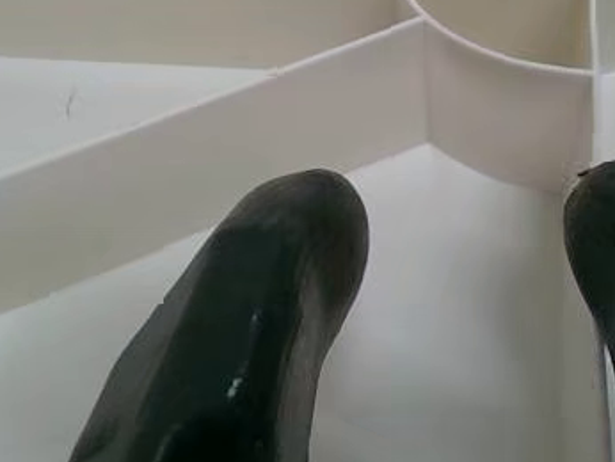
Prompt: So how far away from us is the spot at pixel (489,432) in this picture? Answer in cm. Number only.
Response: 12.3

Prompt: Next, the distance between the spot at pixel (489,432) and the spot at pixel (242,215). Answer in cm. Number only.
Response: 6.6

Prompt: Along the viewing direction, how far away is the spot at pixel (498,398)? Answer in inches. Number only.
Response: 4.9

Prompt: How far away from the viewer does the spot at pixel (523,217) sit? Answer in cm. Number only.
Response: 15.1

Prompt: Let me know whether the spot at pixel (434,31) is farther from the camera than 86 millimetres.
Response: Yes

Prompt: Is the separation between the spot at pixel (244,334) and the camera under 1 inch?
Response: No

